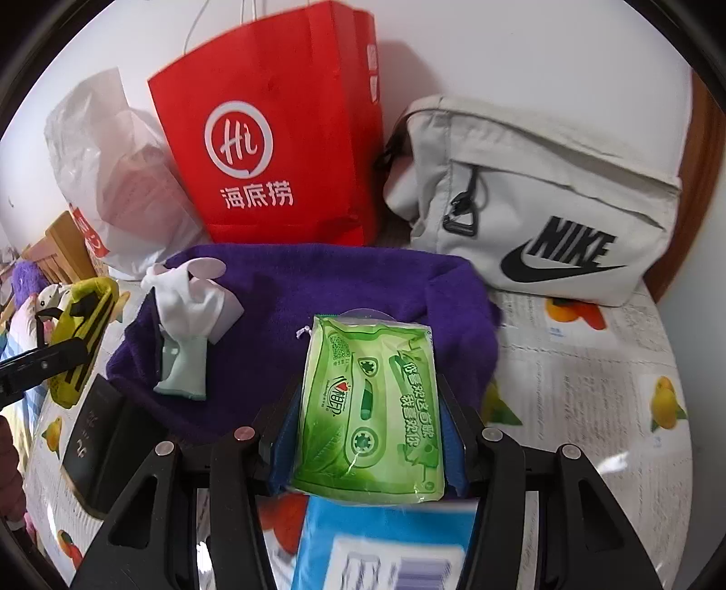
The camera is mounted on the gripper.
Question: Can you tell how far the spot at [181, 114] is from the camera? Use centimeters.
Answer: 19 centimeters.

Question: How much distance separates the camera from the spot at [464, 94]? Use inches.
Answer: 9 inches.

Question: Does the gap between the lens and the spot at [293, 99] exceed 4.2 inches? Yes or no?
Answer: Yes.

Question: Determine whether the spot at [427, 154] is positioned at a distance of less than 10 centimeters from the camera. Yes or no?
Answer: No.

